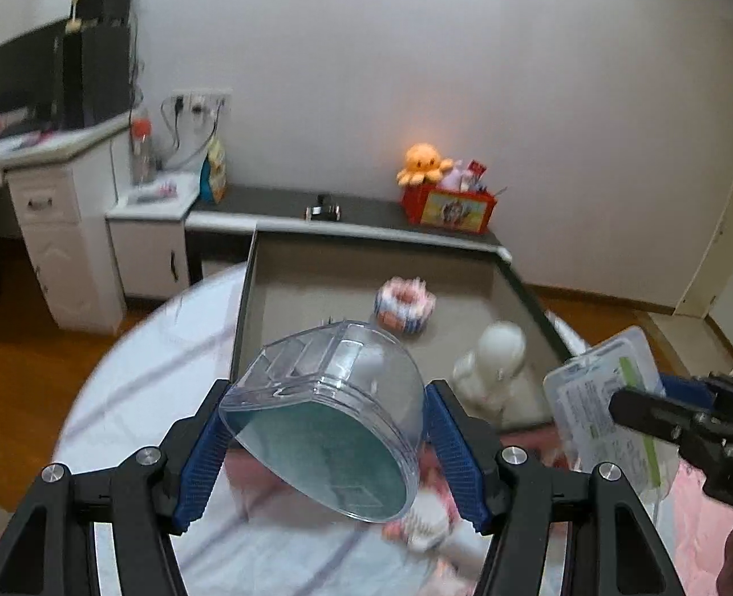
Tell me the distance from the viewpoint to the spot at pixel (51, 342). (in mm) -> 939 millimeters
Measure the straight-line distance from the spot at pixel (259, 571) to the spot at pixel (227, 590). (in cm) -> 2.3 centimeters
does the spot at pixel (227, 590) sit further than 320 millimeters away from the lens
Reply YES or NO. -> NO
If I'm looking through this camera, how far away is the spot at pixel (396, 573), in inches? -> 6.5 inches
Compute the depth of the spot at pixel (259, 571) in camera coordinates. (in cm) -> 15.0 centimeters
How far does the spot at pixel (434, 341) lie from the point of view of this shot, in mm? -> 337 millimeters
